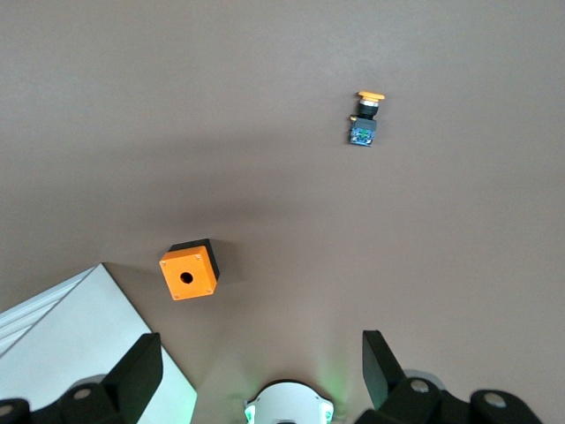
the point at x=373, y=252-the point at x=317, y=111 closer to camera	the point at x=317, y=111
excess range of the point at x=528, y=363 relative to the point at x=522, y=29	21 centimetres
the point at x=415, y=382 depth (from camera)	10 centimetres
distance from camera to the point at x=61, y=329	48 centimetres
the point at x=189, y=344 z-depth	70 centimetres
